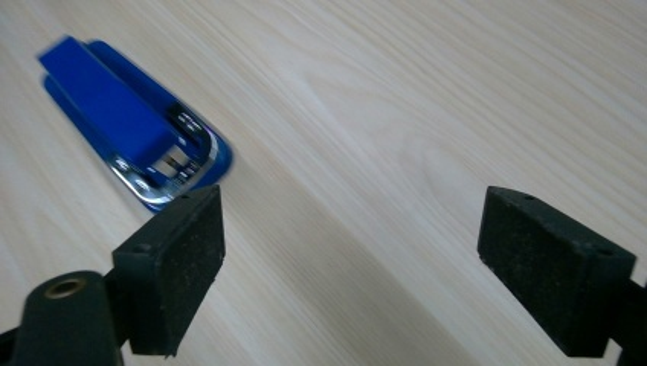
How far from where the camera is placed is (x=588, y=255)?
64 mm

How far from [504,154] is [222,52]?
19.4cm

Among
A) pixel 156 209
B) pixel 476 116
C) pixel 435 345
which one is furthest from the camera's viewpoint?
pixel 476 116

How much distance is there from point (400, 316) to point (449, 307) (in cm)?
2.6

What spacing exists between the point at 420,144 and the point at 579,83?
11.5cm

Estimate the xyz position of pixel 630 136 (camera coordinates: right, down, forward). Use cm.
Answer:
(18.6, -2.8, 19.9)

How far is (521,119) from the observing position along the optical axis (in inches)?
8.05

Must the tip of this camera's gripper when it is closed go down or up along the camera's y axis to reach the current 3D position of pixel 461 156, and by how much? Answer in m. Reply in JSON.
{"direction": "up", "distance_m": 0.022}

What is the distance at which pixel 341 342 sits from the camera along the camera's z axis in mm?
166

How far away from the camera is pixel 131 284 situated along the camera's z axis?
6.4 cm

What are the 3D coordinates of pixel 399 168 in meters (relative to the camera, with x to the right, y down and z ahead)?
(0.045, -0.008, 0.196)

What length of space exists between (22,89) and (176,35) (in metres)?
0.107

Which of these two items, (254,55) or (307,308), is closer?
(307,308)

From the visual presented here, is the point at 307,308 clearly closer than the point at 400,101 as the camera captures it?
Yes

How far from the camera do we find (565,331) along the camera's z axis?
6.9 centimetres

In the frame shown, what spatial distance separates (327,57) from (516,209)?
0.174m

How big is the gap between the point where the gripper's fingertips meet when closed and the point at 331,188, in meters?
0.080

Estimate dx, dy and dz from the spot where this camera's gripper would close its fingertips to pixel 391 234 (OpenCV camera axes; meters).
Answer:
(0.029, 0.022, 0.071)

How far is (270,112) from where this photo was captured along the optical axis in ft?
0.688

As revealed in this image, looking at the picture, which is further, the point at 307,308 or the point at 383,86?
the point at 383,86

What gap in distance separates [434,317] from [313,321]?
0.202 ft

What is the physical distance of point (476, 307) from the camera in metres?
0.170

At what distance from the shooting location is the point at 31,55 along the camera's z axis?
22.9 cm

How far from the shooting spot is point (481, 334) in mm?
165

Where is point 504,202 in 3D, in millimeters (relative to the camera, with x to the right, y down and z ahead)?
(47, 5, 86)

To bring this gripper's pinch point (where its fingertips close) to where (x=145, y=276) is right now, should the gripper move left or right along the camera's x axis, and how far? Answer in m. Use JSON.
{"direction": "left", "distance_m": 0.043}

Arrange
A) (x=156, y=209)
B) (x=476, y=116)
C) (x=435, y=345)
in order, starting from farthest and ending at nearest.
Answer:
(x=476, y=116) → (x=156, y=209) → (x=435, y=345)
